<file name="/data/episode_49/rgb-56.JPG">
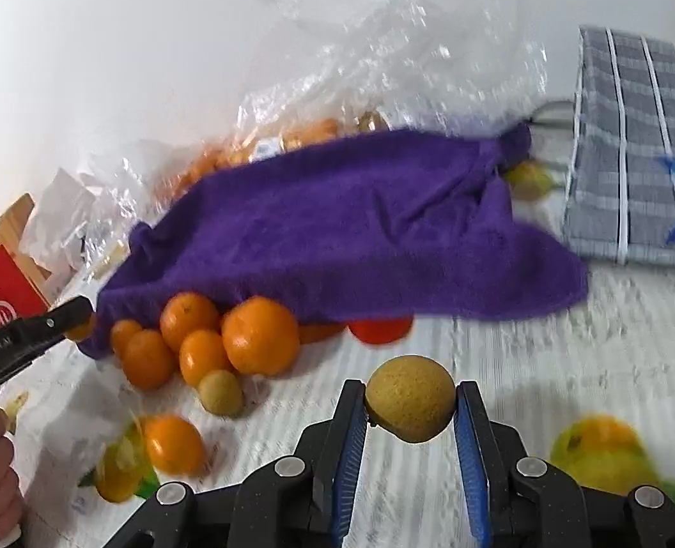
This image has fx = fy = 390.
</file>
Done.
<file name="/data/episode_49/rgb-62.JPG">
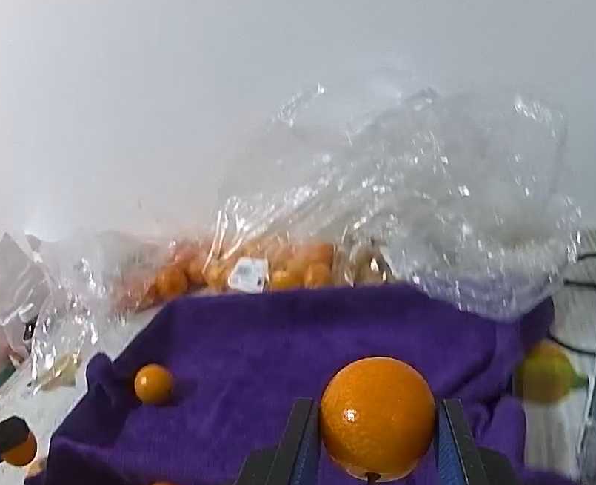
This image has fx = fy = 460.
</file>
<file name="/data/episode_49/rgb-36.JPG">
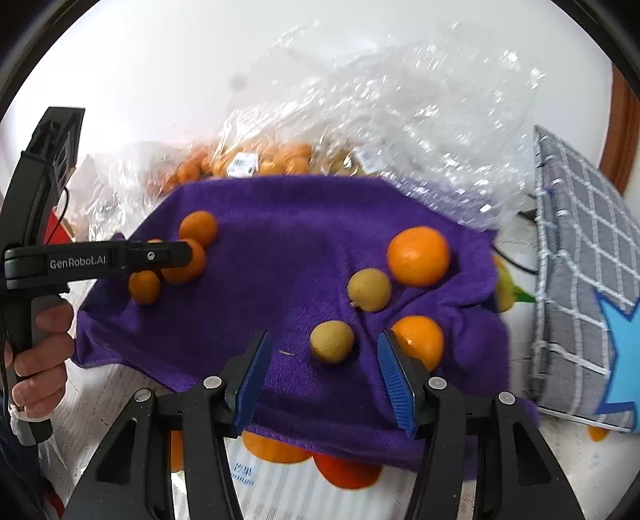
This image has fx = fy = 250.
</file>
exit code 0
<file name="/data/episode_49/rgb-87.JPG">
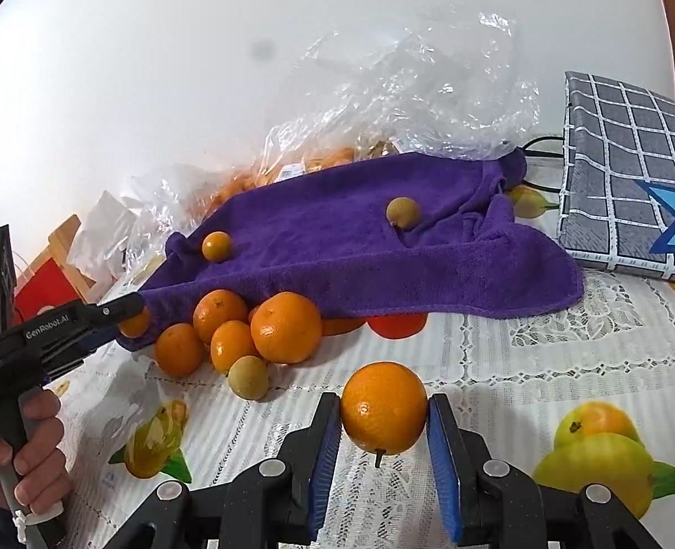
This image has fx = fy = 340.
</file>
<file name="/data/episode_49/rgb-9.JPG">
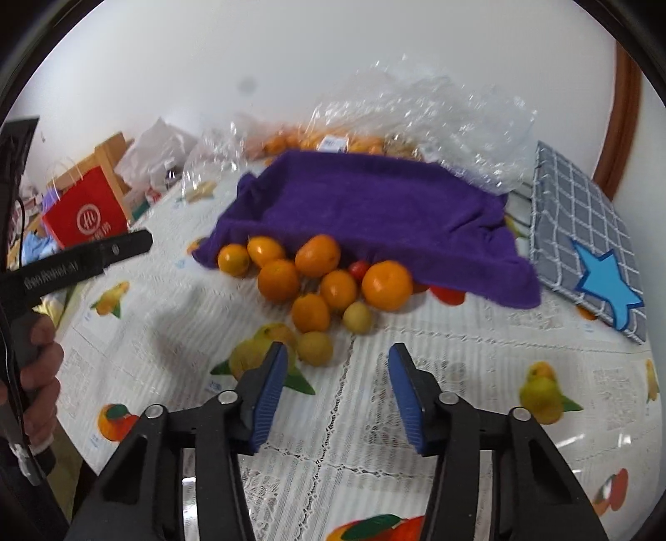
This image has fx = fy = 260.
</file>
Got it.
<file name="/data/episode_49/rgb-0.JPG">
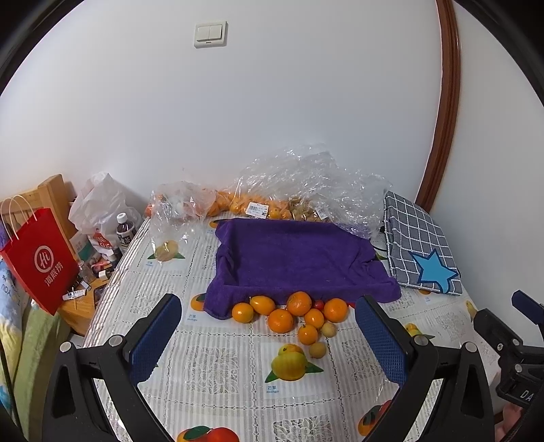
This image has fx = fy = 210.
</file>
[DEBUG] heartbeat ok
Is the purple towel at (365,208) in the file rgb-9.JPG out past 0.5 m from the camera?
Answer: No.
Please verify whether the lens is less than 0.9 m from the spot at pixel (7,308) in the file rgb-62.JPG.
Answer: Yes.
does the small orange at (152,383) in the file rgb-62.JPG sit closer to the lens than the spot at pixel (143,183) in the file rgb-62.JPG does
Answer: Yes.
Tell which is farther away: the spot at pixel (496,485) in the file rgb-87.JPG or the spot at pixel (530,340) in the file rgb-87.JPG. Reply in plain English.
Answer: The spot at pixel (530,340) in the file rgb-87.JPG, I'd say.
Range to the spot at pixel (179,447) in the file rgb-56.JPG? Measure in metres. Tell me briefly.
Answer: Approximately 0.176 m.
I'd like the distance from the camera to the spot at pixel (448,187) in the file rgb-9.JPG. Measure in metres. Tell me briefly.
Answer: 0.338 m, roughly.
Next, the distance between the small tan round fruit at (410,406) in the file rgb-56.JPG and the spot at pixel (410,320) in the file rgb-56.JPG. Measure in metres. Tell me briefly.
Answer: approx 0.110 m
